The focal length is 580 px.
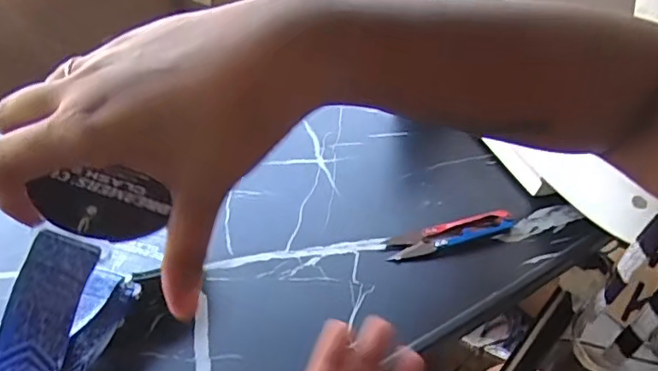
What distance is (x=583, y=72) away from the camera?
28.0 centimetres

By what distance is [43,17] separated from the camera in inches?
28.23

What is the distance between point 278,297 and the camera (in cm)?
38.7

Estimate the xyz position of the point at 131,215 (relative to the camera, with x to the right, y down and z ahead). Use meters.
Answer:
(-0.085, 0.013, 0.248)

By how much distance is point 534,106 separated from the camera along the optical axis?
0.28m

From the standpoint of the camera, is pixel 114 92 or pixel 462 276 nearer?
pixel 114 92

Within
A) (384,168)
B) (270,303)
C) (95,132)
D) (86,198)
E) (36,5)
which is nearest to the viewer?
(95,132)

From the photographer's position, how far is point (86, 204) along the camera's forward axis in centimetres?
24.7

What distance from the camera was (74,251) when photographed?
0.767ft

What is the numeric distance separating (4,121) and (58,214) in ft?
0.15

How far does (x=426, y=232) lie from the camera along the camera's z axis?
431 mm

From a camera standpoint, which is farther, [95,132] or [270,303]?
[270,303]

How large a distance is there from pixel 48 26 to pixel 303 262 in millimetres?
517

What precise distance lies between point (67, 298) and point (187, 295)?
4.8 cm

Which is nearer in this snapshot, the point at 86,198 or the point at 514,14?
the point at 86,198

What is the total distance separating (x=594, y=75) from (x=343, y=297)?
204mm

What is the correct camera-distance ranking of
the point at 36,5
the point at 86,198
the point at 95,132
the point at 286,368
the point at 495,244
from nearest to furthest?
the point at 95,132
the point at 86,198
the point at 286,368
the point at 495,244
the point at 36,5

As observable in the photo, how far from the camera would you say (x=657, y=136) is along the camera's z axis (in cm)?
29.5

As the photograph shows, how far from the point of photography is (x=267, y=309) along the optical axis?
1.247ft

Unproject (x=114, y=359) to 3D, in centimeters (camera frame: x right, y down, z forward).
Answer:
(-12.9, 10.5, 35.0)

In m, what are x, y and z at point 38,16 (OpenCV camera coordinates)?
(-0.357, -0.208, 0.715)

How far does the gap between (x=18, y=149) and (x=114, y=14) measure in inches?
23.15

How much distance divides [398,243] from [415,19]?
20.9 centimetres
